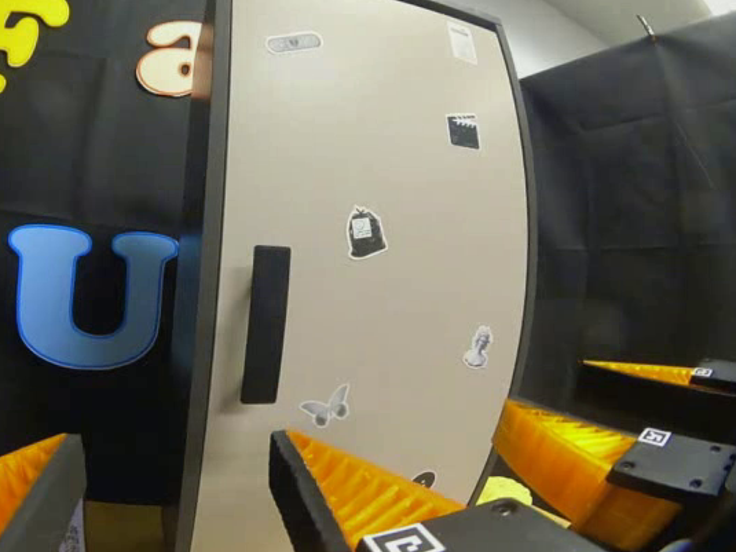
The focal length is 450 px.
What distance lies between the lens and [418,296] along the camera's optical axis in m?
0.442

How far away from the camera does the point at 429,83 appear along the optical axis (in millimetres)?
447

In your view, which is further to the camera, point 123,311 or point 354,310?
point 123,311

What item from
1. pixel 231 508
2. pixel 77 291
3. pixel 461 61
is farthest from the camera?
pixel 77 291

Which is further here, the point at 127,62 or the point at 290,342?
the point at 127,62

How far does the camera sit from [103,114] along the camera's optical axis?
695 mm

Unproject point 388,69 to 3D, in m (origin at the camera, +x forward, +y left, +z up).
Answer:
(0.425, -0.040, 0.239)

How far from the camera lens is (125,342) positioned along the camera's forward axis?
71.9 cm

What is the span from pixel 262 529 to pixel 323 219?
0.367 m

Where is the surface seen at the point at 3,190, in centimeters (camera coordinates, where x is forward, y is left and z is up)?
(57.5, 64.5, 17.1)

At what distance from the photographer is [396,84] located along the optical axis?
428 millimetres

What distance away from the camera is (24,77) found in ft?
1.917

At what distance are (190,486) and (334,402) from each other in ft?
0.538

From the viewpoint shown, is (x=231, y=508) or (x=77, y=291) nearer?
(x=231, y=508)

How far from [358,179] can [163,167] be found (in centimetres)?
54.5

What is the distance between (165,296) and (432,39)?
0.663m

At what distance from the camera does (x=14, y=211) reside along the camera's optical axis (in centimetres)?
59.1

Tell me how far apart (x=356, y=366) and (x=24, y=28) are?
0.976 metres

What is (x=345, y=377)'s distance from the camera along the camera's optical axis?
1.353 ft

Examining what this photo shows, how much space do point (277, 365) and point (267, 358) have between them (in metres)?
0.011

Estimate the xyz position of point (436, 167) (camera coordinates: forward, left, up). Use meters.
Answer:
(0.447, -0.078, 0.122)

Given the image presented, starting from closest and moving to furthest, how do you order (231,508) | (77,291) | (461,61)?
1. (231,508)
2. (461,61)
3. (77,291)

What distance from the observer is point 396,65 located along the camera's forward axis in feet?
1.410
